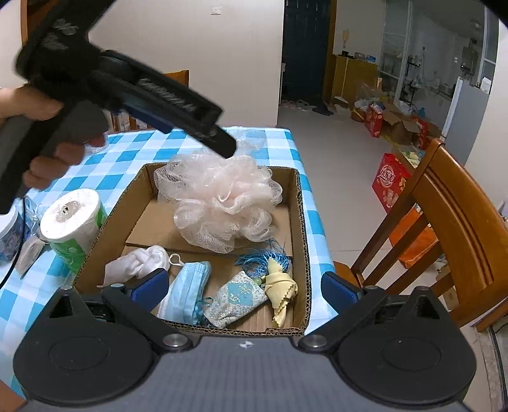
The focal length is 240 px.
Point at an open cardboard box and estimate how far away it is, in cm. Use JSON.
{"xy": [300, 222], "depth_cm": 28.2}
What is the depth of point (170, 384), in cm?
4.0
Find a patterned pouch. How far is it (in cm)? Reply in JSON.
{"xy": [235, 298], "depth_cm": 25.0}
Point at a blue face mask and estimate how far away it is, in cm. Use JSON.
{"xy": [187, 291], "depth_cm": 24.1}
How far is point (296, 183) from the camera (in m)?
0.330
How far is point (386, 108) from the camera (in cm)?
246.5
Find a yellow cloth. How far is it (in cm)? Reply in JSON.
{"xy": [281, 285], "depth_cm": 24.8}
